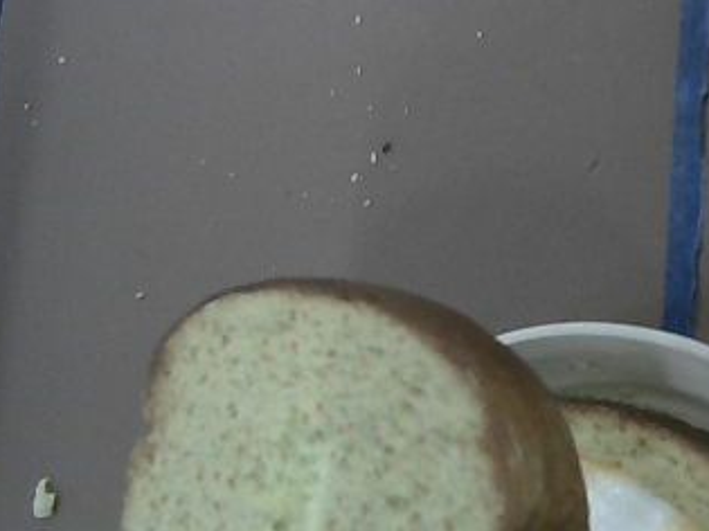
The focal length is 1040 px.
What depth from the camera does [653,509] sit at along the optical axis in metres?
0.230

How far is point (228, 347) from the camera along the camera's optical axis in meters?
0.175

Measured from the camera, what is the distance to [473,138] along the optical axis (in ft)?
1.056

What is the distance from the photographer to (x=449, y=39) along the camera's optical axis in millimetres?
334

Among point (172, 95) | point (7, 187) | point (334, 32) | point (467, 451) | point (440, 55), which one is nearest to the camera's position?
point (467, 451)

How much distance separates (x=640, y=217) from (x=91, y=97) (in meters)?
0.291

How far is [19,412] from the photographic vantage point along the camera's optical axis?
0.491m

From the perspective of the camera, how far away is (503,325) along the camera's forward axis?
306 millimetres

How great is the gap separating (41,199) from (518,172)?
0.275 meters

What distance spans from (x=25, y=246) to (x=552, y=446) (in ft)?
1.324

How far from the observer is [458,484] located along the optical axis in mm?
142

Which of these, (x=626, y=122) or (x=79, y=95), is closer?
(x=626, y=122)

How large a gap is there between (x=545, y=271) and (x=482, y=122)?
2.11 inches

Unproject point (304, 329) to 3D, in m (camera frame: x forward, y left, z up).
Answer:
(0.165, 0.008, -0.010)

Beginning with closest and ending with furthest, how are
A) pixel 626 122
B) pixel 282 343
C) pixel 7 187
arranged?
pixel 282 343
pixel 626 122
pixel 7 187

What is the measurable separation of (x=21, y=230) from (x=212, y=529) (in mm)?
374

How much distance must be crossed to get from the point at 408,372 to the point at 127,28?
0.357m

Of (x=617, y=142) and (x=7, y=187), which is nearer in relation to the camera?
(x=617, y=142)

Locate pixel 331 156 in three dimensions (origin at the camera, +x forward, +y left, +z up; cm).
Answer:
(36.6, 0.8, 3.9)

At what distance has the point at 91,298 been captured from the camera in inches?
18.18

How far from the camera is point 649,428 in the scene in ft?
0.794

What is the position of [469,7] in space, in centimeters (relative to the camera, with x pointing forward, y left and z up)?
(32.9, -3.7, 8.3)

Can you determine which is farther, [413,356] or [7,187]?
[7,187]
